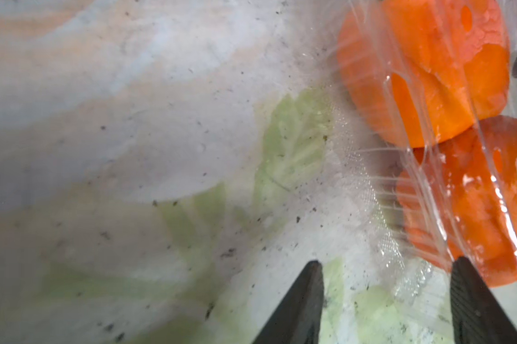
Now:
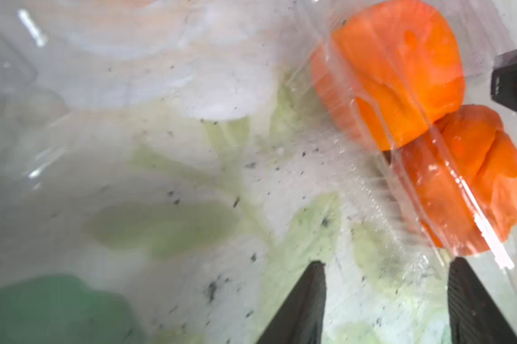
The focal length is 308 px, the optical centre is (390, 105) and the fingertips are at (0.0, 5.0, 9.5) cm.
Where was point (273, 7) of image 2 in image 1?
[256, 13]
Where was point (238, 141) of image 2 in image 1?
[209, 222]
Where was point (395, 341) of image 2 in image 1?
out of view
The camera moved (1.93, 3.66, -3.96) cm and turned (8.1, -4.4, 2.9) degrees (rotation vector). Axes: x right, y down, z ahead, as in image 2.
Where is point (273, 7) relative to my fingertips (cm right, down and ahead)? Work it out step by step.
Match in image 1: (256, 13)
Lens distortion: small
Corrected for the turn = (256, 13) rotated by (-8.1, 4.4, -2.9) degrees = (284, 67)
Disparity in y = 67 − 7 = 60 px
Pixels from centre = 67 − 105 = -38 px
Depth = (focal length × move down − pixels from centre × move ahead) ÷ disparity = (308 × 3.66 − (-38) × (-3.96)) ÷ 60 = (1127.28 − 150.48) ÷ 60 = 976.8 ÷ 60 = 16.3 cm
Right of the camera ≈ -6.2 cm
Down from the camera ≈ -4.9 cm
Offset = (right, down, depth) − fingertips = (-6.2, -4.9, 16.3) − (0.0, 5.0, 9.5) = (-6.2, -9.9, 6.8) cm
Between the fingers? no
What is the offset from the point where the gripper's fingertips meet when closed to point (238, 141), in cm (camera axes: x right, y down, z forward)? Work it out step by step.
Match in image 1: (209, 222)
Lens distortion: small
Corrected for the turn = (209, 222) rotated by (-8.1, 4.4, -2.9) degrees = (236, 278)
Disparity in y = 278 − 141 = 137 px
Pixels from centre = 278 − 105 = 173 px
Depth = (focal length × move down − pixels from centre × move ahead) ÷ disparity = (308 × 3.66 − 173 × (-3.96)) ÷ 137 = (1127.28 − (-685.08)) ÷ 137 = 1812.36 ÷ 137 = 13.2 cm
Right of the camera = (x − centre x) × depth ÷ focal length = (238 − 390) × 13.2 ÷ 308 = -6.5 cm
Down from the camera = (y − centre y) × depth ÷ focal length = (141 − 105) × 13.2 ÷ 308 = 1.5 cm
Offset = (right, down, depth) − fingertips = (-6.5, 1.5, 13.2) − (0.0, 5.0, 9.5) = (-6.5, -3.5, 3.7) cm
Between the fingers? no
